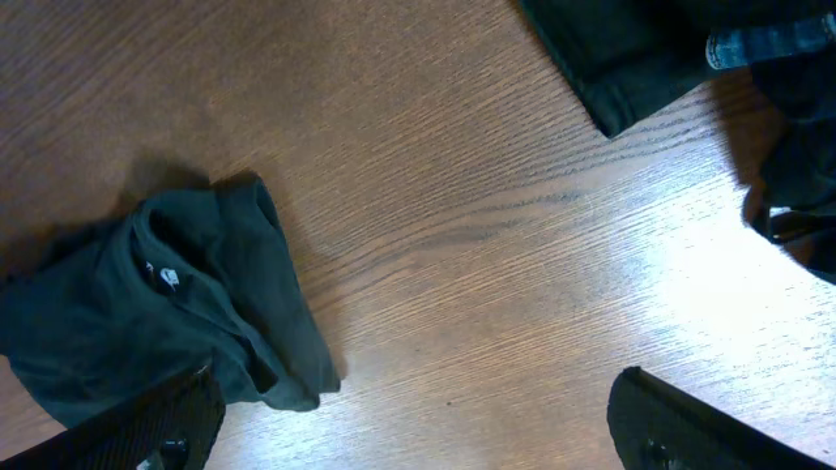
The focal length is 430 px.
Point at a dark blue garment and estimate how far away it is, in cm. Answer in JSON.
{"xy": [738, 47], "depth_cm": 15.0}
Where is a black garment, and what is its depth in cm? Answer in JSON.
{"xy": [625, 46], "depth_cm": 18.9}
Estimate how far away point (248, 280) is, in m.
0.247
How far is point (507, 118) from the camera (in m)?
0.214
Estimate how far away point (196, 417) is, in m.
0.087
